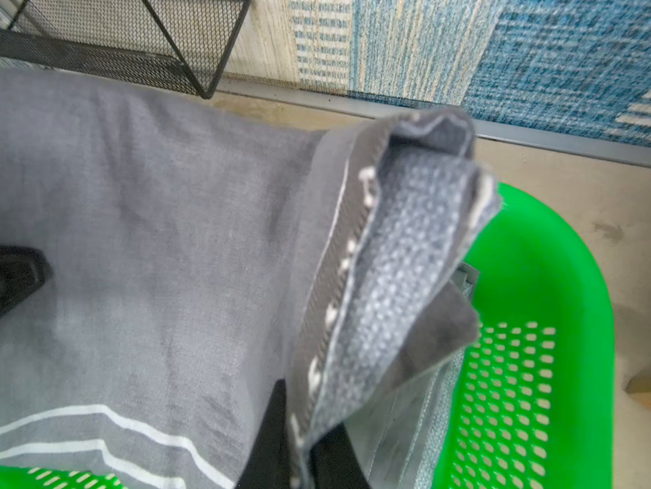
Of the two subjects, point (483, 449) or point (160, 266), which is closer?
point (160, 266)

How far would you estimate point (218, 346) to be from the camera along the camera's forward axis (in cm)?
13.0

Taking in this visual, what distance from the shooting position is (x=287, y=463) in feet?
0.21

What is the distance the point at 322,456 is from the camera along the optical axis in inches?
2.49

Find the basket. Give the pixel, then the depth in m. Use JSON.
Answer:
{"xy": [527, 338], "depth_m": 0.181}

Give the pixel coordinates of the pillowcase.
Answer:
(394,263)

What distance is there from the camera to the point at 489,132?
0.32 meters

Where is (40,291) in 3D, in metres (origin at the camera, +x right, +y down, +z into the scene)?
(-0.142, 0.022, 0.124)

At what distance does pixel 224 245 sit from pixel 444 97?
318mm

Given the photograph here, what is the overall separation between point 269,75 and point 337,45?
0.10 meters

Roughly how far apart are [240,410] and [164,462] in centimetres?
6.7

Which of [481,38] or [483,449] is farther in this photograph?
[481,38]

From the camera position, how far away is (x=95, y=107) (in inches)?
4.35

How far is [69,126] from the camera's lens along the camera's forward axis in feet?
0.36

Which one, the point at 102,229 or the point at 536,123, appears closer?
the point at 102,229

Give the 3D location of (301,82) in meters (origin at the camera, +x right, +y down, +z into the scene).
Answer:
(-0.033, -0.202, 0.364)

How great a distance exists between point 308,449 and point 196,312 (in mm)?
91

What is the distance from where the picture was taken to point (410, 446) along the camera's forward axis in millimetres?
190

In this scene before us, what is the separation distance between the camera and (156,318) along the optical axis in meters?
0.13
